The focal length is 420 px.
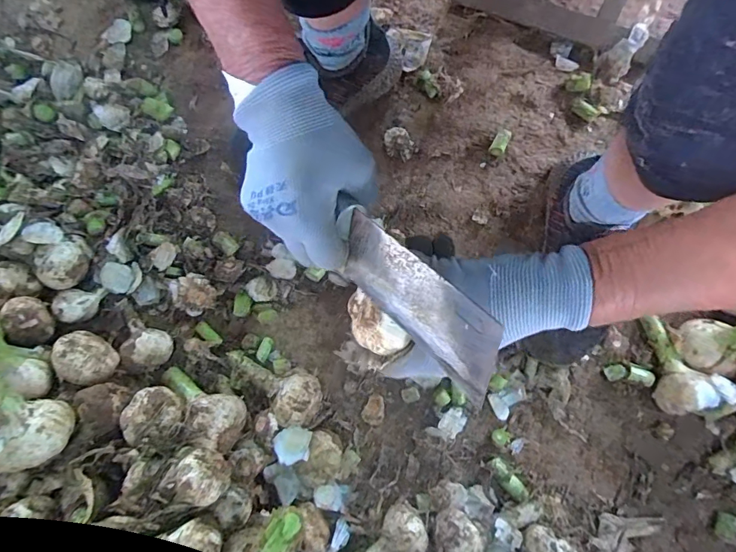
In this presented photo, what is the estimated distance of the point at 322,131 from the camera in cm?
26.8

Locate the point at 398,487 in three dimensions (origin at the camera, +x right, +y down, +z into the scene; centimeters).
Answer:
(3.2, 22.5, 44.9)

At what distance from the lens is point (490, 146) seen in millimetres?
515

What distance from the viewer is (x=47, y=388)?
1.238ft

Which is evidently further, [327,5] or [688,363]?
[688,363]

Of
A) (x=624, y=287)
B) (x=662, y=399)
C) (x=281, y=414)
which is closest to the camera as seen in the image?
(x=624, y=287)

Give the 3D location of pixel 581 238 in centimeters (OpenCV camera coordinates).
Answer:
(20.9, -3.7, 41.8)

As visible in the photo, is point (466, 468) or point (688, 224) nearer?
point (688, 224)

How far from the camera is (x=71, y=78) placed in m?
0.493

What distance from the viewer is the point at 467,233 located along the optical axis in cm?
50.3

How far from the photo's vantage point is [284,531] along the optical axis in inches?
12.32

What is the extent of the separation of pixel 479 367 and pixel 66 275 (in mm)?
434

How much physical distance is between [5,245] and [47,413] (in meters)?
0.187

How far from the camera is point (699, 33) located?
0.199 metres

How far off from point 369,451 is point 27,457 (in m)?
0.298

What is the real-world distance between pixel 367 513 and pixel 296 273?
265 mm

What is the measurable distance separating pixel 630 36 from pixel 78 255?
68.9cm

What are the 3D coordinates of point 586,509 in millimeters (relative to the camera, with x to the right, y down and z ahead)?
(229, 245, 446)

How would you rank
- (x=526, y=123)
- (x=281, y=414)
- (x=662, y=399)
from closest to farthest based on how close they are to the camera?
(x=281, y=414) → (x=662, y=399) → (x=526, y=123)

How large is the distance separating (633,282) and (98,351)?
0.437m

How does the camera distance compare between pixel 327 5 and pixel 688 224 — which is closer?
pixel 688 224

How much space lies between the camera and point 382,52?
1.603 ft

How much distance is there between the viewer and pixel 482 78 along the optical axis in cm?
53.3
